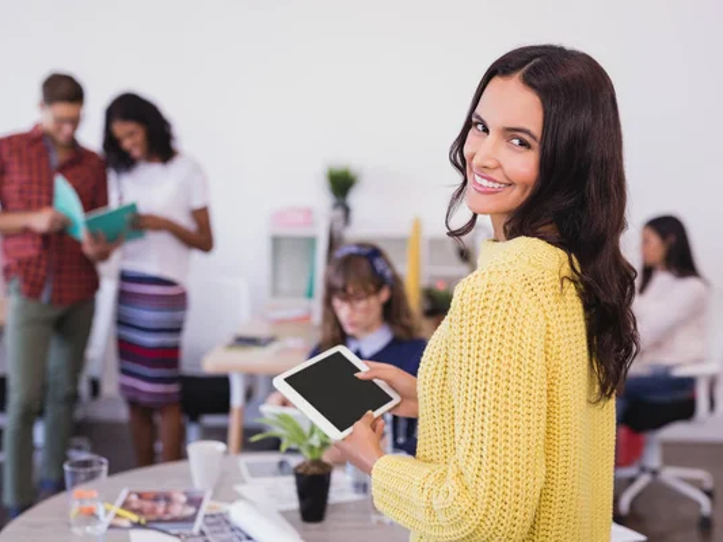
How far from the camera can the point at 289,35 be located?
179 inches

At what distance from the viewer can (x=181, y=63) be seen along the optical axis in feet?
14.9

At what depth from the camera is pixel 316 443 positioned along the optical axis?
6.16 ft

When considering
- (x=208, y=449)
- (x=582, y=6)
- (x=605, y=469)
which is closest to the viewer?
(x=605, y=469)

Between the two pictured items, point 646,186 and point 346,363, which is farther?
point 646,186

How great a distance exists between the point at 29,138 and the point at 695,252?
10.0 ft

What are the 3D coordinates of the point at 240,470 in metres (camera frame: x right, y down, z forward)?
(-0.27, 0.44, 2.11)

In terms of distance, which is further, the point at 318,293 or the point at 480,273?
the point at 318,293

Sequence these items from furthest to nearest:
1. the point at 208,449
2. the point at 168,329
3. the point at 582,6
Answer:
the point at 582,6
the point at 168,329
the point at 208,449

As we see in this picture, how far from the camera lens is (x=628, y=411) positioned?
366 centimetres

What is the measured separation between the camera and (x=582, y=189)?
1.18 meters

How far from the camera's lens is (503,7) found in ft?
14.8

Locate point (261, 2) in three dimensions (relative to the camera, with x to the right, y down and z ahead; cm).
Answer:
(-48, -128, 451)

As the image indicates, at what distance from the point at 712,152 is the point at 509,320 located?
12.5 feet

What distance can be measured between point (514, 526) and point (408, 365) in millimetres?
1606

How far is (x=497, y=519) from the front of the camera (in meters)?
1.10

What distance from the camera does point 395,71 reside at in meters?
4.55

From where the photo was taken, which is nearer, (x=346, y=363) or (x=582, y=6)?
(x=346, y=363)

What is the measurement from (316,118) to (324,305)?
190cm

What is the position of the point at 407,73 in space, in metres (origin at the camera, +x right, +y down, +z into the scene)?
(0.22, -0.94, 4.55)

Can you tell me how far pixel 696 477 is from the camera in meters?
3.99

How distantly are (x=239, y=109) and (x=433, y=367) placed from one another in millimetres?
3549

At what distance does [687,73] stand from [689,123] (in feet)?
0.77
